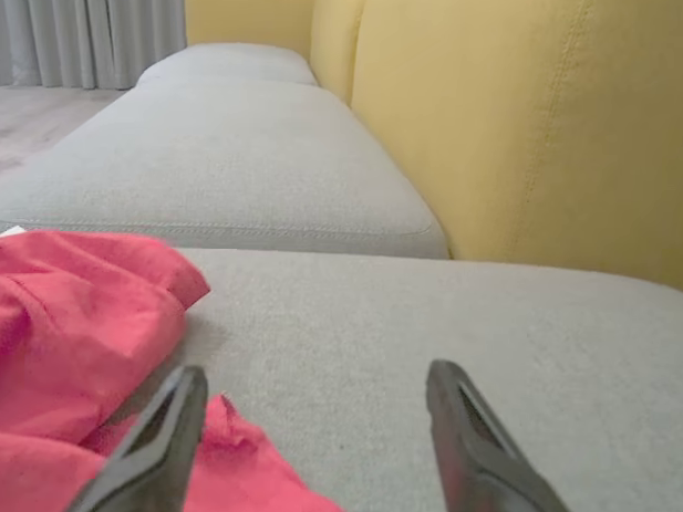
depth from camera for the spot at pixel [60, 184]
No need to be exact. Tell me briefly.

Approximately 63 centimetres.

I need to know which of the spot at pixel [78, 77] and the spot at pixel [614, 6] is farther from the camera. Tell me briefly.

It would be the spot at pixel [78, 77].

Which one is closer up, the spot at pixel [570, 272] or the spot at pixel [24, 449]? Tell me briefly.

It's the spot at pixel [24, 449].

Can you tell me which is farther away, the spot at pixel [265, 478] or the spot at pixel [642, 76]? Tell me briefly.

My answer is the spot at pixel [642, 76].

